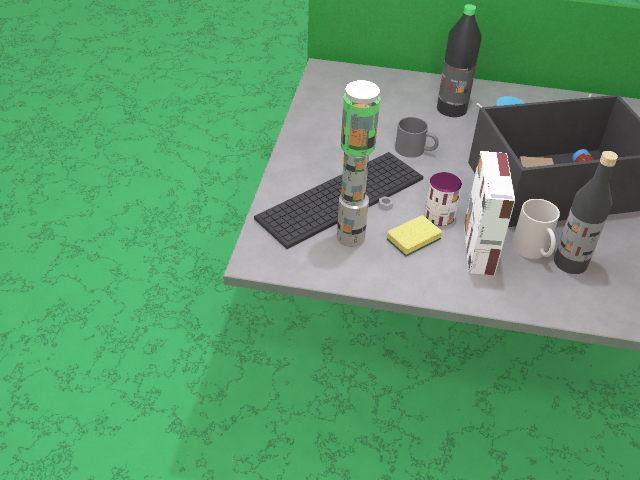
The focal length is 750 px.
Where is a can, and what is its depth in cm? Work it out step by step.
Position in the image: (352, 222)
Endpoints: (338, 219), (366, 221)
Size in the image = sqrt((366 - 338)**2 + (221 - 219)**2) = 28 px
Physical size ~ 6.2 cm
Distance from the camera = focal length * physical size / size in the image = 750 * 6.2 / 28 = 166.1 cm
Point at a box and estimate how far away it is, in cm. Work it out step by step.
Position in the image: (488, 212)
Endpoints: (476, 273), (502, 153)
Size in the image = sqrt((502 - 476)**2 + (273 - 153)**2) = 123 px
Physical size ~ 26.9 cm
Distance from the camera = focal length * physical size / size in the image = 750 * 26.9 / 123 = 164.0 cm
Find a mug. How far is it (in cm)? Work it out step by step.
Position in the image: (413, 137)
Endpoints: (417, 117), (417, 156)
Size in the image = 156 - 117 = 39 px
Physical size ~ 10.7 cm
Distance from the camera = focal length * physical size / size in the image = 750 * 10.7 / 39 = 205.8 cm
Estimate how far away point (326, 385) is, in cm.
220.2
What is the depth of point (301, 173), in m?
1.915
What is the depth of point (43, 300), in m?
2.407
